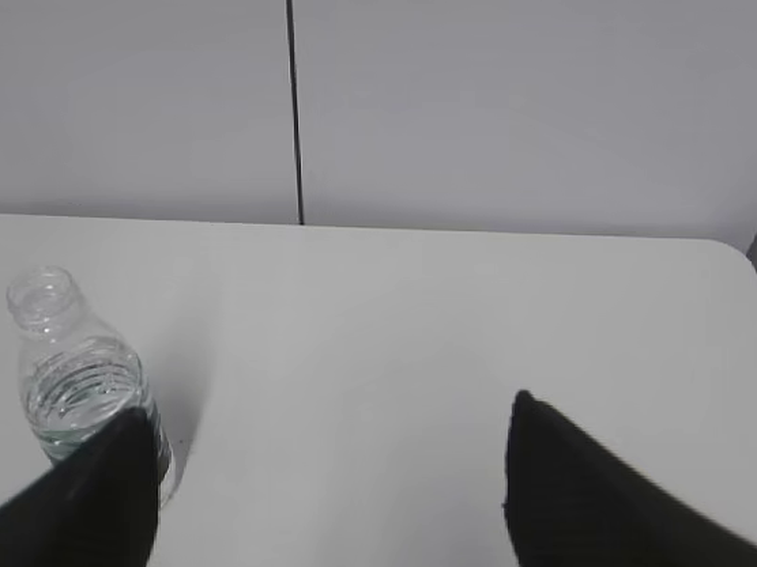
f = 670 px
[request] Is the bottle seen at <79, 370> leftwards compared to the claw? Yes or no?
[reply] yes
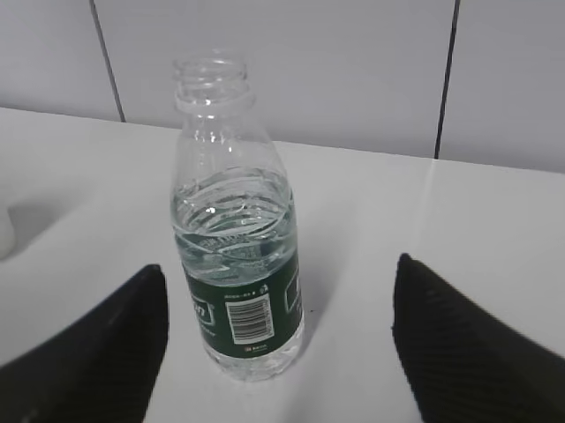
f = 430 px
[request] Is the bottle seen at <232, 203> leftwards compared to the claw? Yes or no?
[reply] yes
